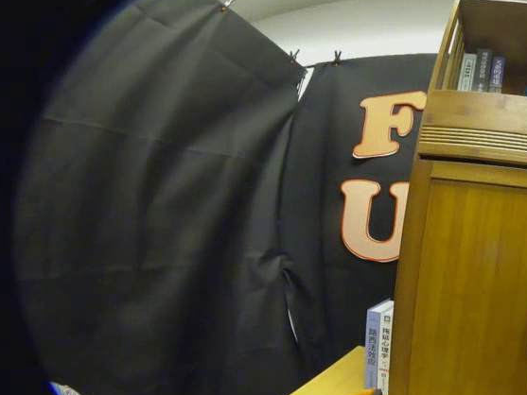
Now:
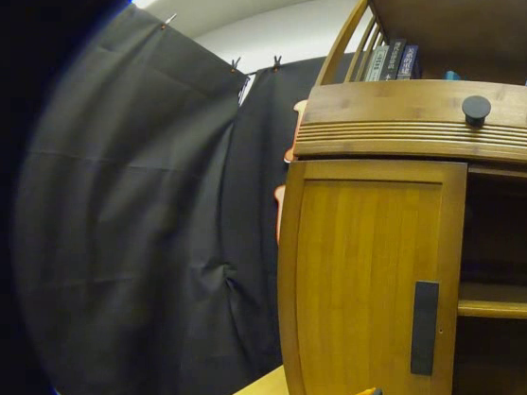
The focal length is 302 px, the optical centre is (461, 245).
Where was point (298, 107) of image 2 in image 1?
[365, 104]
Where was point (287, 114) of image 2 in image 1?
[351, 111]
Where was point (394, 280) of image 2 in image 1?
[516, 273]
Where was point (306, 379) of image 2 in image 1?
[411, 367]
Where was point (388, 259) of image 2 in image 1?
[513, 255]
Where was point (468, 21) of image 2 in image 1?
out of view
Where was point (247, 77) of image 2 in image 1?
[305, 69]
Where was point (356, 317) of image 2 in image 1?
[476, 307]
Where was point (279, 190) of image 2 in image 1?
[345, 185]
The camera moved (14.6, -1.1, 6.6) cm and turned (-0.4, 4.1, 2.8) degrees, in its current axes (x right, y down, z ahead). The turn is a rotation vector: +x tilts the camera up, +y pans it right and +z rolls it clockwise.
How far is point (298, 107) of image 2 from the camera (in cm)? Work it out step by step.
Match in image 1: (365, 104)
Lens distortion: too large to triangulate
Depth ≈ 94.7 cm
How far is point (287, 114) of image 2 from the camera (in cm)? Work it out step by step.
Match in image 1: (351, 111)
Lens distortion: too large to triangulate
Depth ≈ 94.7 cm
